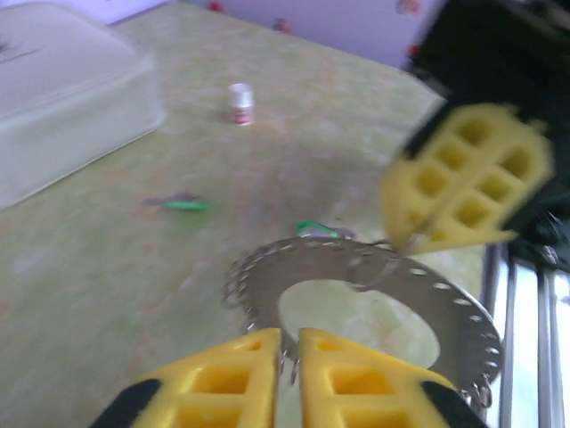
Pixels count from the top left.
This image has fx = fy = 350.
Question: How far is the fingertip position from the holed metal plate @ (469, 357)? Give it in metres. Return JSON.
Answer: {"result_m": 0.109}

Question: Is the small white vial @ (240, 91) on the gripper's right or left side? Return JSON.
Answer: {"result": "left"}

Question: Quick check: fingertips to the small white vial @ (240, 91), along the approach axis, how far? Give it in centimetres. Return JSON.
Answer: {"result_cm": 40.6}

